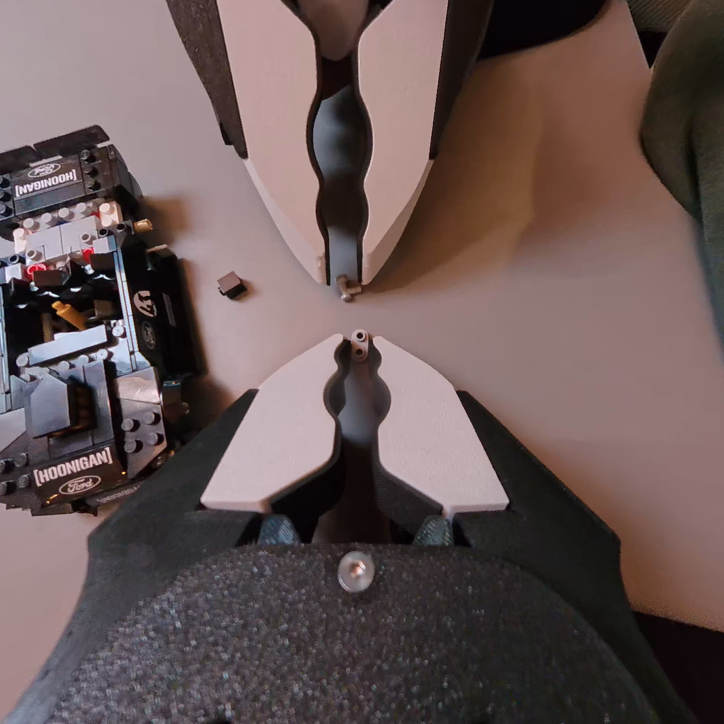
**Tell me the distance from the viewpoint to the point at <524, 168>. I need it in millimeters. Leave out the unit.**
164

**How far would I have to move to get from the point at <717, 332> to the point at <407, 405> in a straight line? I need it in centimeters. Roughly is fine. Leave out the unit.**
16

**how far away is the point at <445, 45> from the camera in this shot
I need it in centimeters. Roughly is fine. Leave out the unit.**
9

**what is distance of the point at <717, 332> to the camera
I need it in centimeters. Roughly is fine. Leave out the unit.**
14

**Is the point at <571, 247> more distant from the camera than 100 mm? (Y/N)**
Y

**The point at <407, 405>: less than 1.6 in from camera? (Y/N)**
N

